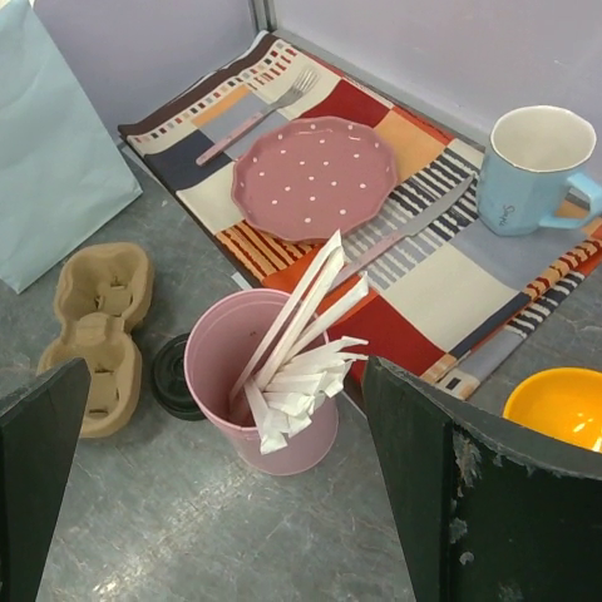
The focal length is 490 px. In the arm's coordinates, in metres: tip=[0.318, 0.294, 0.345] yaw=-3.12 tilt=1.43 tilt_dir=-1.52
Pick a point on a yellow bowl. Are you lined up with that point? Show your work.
Yellow bowl: pixel (580, 406)
Going straight down, the gripper lands at: (301, 525)
Error right in the picture ≈ 0.233 m
Error up in the picture ≈ 0.074 m
Picture right, in the arm's axes = (cos(yaw), sin(yaw)) = (cos(-3.12), sin(-3.12)) = (-1.000, -0.022)
Picture up, in the arm's axes = (-sin(yaw), cos(yaw)) = (0.022, -1.000)
Move = error right * picture right + error up * picture up = 0.233 * (-1.000, -0.022) + 0.074 * (0.022, -1.000) = (-0.231, -0.079) m
New position = tip + move = (0.318, 0.294) + (-0.231, -0.079) = (0.087, 0.215) m
Distance to move = sqrt((-0.231)^2 + (-0.079)^2) = 0.244 m
Lined up (within 0.02 m)? 0.244 >= 0.02, so no
